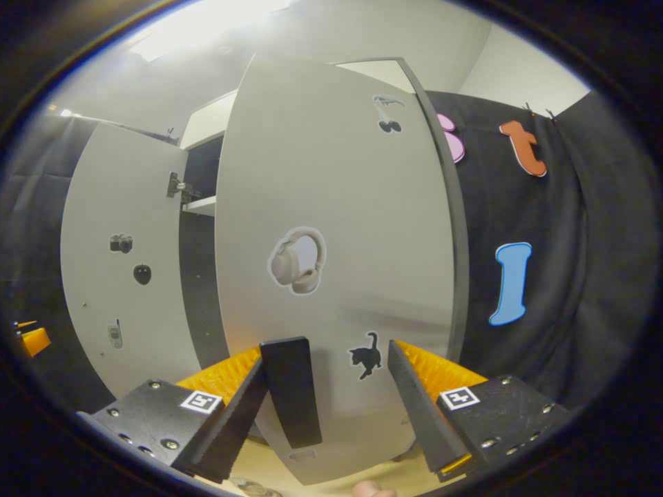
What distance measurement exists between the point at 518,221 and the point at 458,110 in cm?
48.0

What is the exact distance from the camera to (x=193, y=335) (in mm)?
383

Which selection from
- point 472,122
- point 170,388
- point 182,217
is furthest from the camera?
point 472,122

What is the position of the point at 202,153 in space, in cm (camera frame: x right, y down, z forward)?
(-29.8, -25.3, 40.9)

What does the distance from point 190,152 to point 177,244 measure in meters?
0.242

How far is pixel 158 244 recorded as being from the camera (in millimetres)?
327

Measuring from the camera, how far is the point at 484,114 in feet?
1.695

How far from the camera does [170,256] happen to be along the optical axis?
353 mm

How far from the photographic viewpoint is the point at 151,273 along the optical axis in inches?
12.12

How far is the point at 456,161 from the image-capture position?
1.842 ft

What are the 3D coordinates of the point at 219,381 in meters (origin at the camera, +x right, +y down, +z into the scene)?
(-0.058, 0.079, 0.085)

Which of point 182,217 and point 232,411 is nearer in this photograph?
point 232,411

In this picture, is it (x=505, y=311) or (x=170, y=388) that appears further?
(x=505, y=311)

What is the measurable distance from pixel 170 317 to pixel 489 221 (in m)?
0.870

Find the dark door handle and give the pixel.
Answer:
(293, 389)

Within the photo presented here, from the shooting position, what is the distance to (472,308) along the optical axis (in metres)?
0.584

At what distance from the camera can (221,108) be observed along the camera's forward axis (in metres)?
0.356

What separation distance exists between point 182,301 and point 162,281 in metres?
0.070
